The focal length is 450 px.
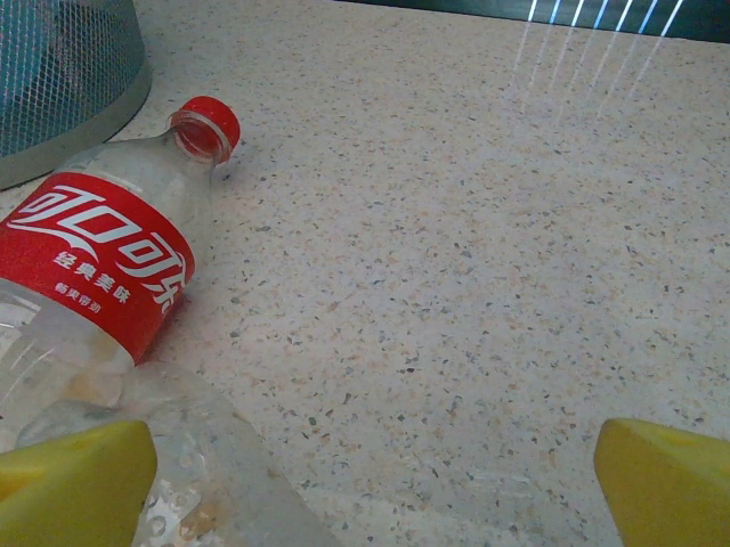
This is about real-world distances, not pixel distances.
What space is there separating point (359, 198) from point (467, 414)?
125mm

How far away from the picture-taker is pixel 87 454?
0.245ft

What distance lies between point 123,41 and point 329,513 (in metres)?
0.278

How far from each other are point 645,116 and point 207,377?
31.5cm

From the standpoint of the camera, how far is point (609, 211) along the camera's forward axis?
240 millimetres

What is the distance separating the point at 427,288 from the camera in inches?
8.06

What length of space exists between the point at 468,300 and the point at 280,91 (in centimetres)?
20.1

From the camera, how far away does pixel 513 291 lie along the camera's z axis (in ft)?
0.674

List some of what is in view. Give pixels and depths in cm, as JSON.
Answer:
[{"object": "red-labelled bottle", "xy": [103, 262], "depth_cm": 14.1}, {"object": "bin", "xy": [57, 80], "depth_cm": 22.3}]

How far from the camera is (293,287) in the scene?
0.666 ft

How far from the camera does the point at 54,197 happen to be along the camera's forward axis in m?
0.145

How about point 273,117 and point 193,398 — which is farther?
point 273,117

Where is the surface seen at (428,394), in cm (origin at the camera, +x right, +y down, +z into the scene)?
(2.4, 4.5, 17.3)

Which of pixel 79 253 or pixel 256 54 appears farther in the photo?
pixel 256 54

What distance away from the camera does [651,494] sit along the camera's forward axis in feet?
0.250

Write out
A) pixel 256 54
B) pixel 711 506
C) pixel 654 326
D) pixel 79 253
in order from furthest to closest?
pixel 256 54 > pixel 654 326 > pixel 79 253 > pixel 711 506

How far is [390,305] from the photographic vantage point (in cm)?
19.8

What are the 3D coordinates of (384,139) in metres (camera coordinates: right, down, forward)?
(0.011, -0.085, 0.273)
